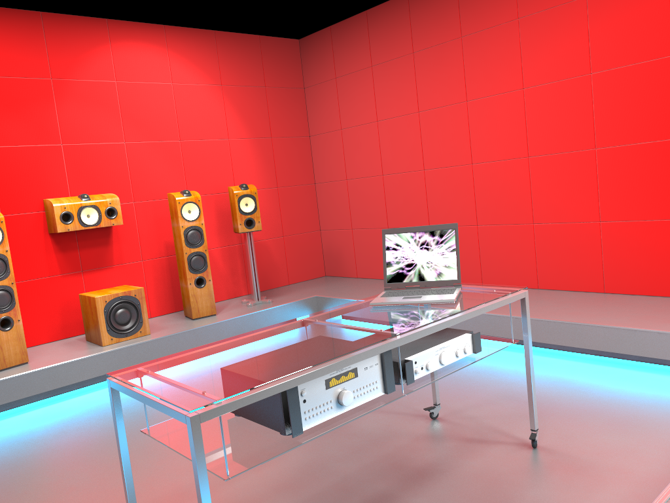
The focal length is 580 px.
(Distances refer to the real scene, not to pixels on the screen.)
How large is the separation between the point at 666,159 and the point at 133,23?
4.19m

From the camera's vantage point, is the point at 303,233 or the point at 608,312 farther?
the point at 303,233

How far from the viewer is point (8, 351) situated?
149 inches

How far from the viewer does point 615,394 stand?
2.92m

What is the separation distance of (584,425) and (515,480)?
23.4 inches

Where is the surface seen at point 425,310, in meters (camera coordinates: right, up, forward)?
(0.34, -0.22, 2.19)

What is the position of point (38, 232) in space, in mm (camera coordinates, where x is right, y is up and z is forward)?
(-2250, 146, 4401)

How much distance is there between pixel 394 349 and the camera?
2133 mm

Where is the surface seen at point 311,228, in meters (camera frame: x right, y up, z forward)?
(-0.25, 0.25, 6.16)

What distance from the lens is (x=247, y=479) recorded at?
2.47 m

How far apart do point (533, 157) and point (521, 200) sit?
331 millimetres

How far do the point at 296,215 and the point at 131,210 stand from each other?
5.73 feet

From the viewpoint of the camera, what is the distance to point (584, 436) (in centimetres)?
251

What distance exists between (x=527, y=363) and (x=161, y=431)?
1.48 m

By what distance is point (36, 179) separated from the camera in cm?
439

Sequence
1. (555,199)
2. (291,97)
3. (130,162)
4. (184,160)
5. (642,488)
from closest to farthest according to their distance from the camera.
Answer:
(642,488) < (555,199) < (130,162) < (184,160) < (291,97)

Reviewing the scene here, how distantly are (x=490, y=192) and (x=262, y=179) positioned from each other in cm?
228

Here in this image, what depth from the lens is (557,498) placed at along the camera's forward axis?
2.07 metres

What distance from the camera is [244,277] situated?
561cm

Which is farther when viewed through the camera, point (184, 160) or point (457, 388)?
point (184, 160)

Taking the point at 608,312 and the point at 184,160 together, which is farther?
the point at 184,160

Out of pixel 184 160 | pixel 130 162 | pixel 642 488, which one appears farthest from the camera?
pixel 184 160

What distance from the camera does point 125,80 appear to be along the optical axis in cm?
483
